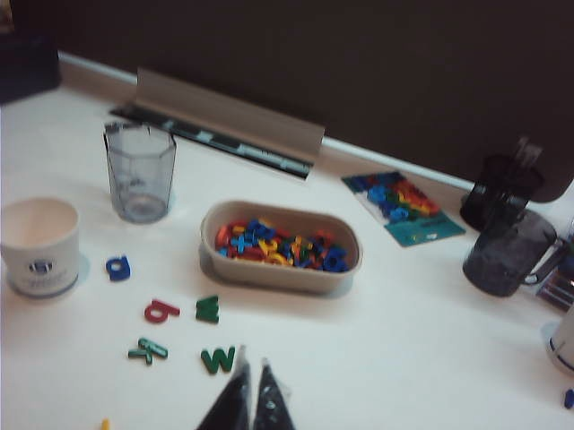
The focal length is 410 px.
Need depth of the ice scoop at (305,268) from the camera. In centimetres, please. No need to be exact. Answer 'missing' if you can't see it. missing
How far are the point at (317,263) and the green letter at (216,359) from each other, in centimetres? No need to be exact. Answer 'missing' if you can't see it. about 16 cm
